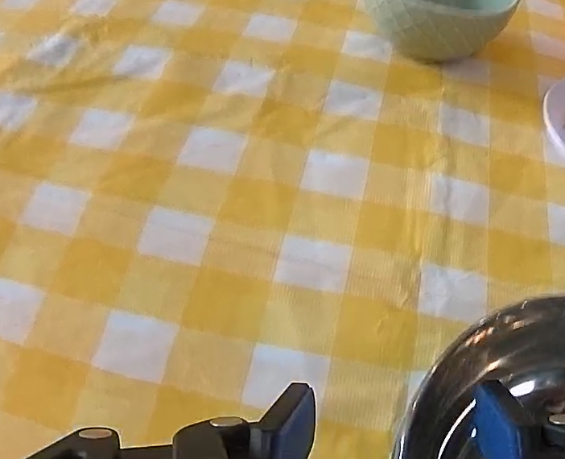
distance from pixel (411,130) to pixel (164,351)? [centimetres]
It's about 17.1 centimetres.

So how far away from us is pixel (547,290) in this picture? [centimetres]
Pixel (547,290) sits about 25.3 centimetres away.

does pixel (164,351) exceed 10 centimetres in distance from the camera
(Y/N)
Y

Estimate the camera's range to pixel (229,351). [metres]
Somewhere near 0.231 metres.

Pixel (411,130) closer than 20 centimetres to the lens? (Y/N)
N

